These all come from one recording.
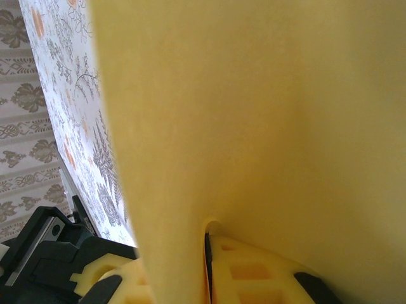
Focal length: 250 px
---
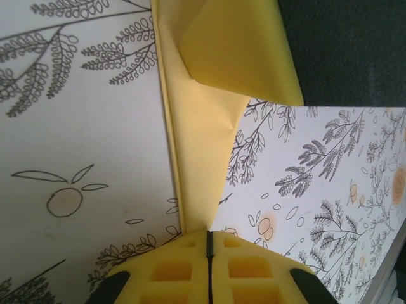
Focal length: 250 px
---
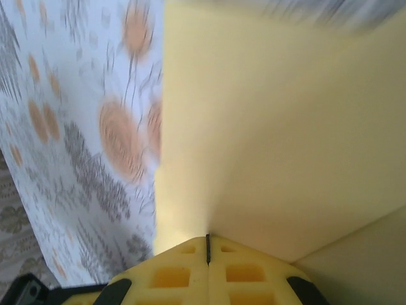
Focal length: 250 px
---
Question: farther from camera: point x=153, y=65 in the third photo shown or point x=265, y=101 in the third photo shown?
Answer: point x=153, y=65 in the third photo shown

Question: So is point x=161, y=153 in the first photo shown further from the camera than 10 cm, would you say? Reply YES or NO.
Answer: NO

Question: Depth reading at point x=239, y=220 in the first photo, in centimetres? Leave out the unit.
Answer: 8.1

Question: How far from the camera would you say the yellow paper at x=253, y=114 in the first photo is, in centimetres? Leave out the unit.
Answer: 6.8

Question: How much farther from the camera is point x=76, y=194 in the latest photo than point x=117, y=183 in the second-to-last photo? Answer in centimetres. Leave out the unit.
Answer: 13.2

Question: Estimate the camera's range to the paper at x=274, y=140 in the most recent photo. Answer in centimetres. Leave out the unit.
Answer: 6.1

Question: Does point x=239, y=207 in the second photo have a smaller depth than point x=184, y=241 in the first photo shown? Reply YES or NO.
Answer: NO

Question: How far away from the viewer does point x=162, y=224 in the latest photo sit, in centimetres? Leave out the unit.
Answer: 11.6

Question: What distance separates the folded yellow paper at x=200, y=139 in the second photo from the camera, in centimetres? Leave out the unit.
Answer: 9.0

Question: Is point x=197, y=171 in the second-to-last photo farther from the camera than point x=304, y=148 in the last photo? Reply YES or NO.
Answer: YES

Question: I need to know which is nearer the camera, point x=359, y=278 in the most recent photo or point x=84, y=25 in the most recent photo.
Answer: point x=359, y=278 in the most recent photo

